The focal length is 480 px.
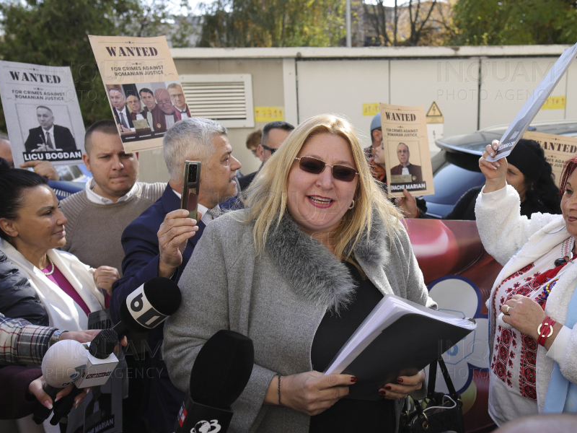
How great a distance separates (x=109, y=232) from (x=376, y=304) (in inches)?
77.6

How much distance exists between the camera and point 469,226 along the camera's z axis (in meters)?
2.85

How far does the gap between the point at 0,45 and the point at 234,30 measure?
27.3 ft

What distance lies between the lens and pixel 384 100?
743cm

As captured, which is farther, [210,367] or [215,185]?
[215,185]

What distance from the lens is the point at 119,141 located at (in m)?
3.36

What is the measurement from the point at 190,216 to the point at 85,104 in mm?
9427

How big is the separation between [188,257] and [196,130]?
0.77 metres

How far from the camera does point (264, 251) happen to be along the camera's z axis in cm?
175

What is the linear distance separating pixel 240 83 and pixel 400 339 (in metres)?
6.12

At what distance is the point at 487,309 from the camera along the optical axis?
281 centimetres

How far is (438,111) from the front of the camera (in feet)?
24.4

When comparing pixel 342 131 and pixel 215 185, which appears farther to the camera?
pixel 215 185

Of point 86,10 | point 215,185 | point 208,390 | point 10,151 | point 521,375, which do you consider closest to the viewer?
point 208,390

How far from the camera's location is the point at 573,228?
6.37ft

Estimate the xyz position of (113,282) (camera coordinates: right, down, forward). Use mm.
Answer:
(-922, 348, 2559)

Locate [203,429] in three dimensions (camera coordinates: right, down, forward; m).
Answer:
(-0.22, 0.54, 1.22)

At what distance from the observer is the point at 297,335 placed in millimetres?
1663

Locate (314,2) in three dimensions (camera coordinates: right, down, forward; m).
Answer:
(0.97, -7.89, 17.78)

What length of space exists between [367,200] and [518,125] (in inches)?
28.6

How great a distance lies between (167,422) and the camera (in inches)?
86.5

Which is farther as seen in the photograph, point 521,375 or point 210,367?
point 521,375

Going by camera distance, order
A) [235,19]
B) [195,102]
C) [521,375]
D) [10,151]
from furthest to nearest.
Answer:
[235,19] → [195,102] → [10,151] → [521,375]
